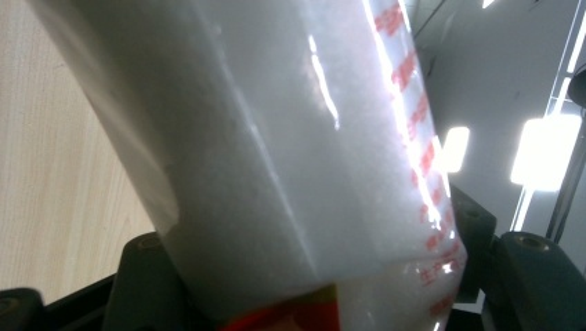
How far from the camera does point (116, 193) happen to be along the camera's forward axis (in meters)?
0.269

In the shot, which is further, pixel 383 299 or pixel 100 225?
pixel 100 225

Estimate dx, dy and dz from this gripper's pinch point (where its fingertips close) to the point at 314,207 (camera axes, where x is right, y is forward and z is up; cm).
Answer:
(-0.5, -5.3, -0.2)

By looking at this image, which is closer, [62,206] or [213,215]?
[213,215]

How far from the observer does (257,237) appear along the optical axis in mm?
59

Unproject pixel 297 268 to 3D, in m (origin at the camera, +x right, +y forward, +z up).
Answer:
(0.001, 0.061, -0.021)

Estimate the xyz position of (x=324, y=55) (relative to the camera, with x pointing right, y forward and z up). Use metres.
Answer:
(0.005, 0.051, 0.019)

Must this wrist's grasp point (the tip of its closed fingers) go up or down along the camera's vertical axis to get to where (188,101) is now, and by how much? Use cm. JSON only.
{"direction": "up", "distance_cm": 1.7}

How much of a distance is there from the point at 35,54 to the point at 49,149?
59mm

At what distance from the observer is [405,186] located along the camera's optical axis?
0.061 m

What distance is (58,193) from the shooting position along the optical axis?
0.207 metres

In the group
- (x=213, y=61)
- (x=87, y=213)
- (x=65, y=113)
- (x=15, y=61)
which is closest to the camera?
(x=213, y=61)

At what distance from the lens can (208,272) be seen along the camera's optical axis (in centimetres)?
6.4

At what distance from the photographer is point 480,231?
0.242 ft

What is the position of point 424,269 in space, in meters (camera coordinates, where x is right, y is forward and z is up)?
(0.029, 0.066, -0.023)

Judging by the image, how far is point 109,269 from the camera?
0.286 m

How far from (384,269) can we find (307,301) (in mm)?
18

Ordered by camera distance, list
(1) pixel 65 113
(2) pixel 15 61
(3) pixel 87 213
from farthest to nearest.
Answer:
(3) pixel 87 213, (1) pixel 65 113, (2) pixel 15 61

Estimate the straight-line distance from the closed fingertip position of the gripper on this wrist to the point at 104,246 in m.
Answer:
0.245

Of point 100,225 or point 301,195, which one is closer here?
point 301,195

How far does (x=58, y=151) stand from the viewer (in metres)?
0.199

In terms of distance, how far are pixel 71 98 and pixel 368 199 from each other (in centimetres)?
21.9

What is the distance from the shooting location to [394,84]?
0.055 metres

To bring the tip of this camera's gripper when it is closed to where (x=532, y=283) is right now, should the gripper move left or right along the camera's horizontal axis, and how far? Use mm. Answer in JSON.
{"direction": "right", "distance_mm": 39}

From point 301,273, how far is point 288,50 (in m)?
0.043

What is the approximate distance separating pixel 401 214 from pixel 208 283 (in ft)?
0.144
